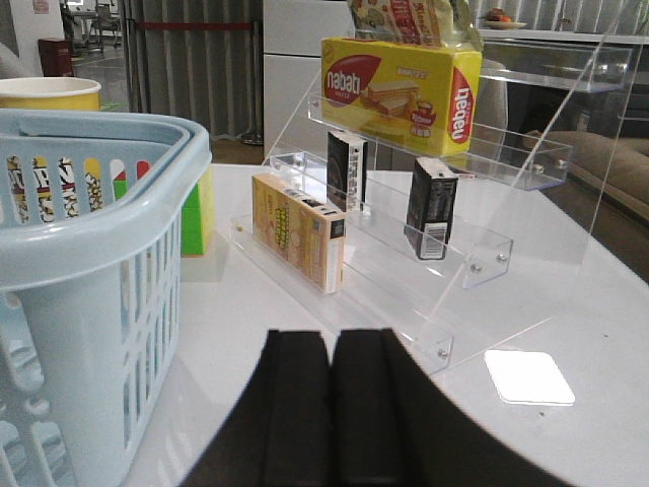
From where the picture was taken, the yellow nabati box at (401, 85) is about 479 millimeters away.
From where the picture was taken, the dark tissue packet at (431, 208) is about 405 millimeters away.
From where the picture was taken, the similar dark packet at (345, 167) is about 500 millimeters away.
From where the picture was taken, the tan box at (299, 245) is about 517 millimeters away.
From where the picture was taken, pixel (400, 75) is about 477 millimeters away.
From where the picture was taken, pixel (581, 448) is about 343 millimeters away.
